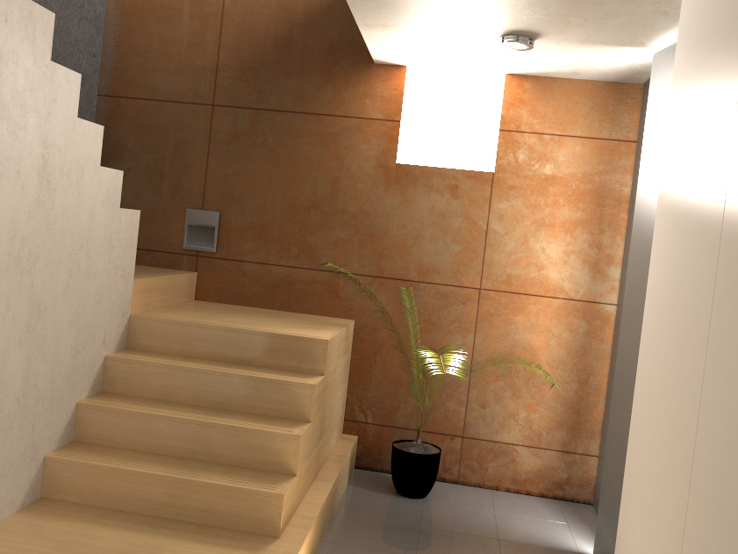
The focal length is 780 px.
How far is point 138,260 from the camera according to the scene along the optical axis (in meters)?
5.02

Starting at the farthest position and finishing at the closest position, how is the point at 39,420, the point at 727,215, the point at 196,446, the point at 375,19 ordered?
the point at 375,19 → the point at 196,446 → the point at 39,420 → the point at 727,215

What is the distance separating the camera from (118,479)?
10.7ft

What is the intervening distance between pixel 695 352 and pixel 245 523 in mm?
1858

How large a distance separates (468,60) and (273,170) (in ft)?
4.51

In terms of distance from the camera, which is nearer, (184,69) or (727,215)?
(727,215)

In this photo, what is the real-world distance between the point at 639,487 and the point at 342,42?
315cm

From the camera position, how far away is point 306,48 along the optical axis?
4.84 meters

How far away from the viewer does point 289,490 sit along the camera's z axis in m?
3.26

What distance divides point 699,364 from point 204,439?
6.83ft

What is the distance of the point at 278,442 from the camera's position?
3422 millimetres

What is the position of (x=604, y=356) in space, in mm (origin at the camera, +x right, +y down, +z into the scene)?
(1403, 470, 4723)

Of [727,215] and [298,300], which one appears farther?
[298,300]

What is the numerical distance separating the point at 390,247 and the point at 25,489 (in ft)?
8.23

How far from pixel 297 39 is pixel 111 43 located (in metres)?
1.24

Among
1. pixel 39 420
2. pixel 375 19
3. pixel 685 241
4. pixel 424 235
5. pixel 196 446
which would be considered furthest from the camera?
pixel 424 235

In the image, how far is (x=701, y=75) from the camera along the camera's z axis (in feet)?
8.82

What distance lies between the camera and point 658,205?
10.1 ft

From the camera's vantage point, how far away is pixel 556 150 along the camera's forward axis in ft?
15.4

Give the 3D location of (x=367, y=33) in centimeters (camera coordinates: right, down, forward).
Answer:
(-1, -129, 410)

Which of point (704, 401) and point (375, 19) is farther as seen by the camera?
point (375, 19)

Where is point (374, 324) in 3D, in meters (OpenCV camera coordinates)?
(0.03, 0.29, 4.87)

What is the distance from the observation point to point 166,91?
4.95m
